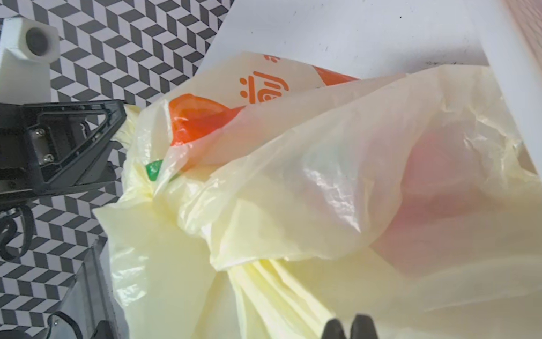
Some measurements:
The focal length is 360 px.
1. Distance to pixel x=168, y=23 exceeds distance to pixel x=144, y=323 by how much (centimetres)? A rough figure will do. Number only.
53
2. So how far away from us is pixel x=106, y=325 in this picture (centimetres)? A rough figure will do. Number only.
55
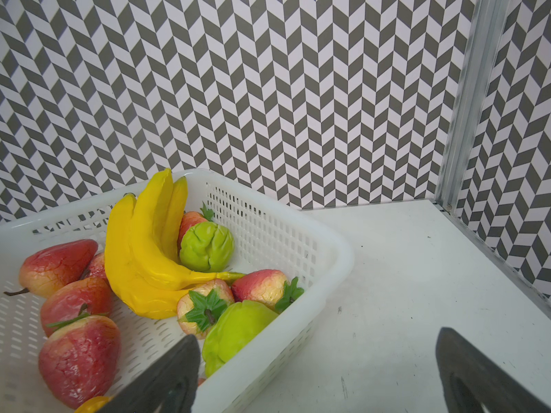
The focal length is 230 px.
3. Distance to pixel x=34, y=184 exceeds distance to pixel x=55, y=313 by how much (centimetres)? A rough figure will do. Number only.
26
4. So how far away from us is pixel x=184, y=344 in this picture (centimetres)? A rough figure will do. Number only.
9
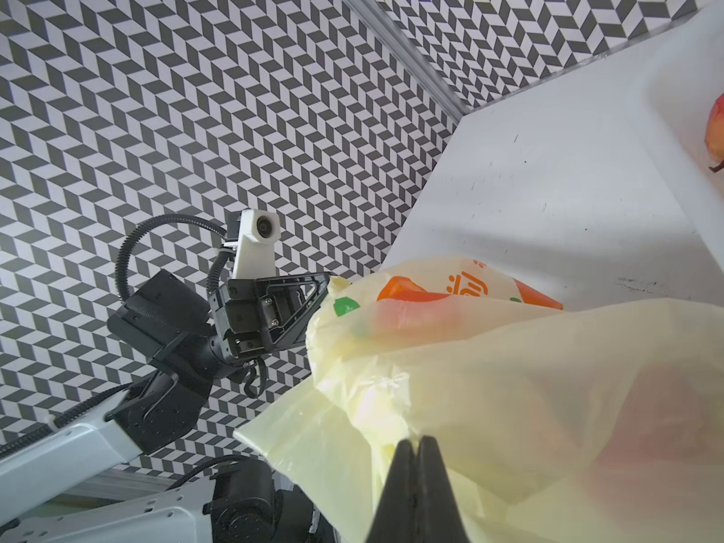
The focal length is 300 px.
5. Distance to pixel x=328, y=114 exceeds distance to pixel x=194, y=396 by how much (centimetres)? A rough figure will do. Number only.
34
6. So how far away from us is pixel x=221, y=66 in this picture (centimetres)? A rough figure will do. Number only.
62
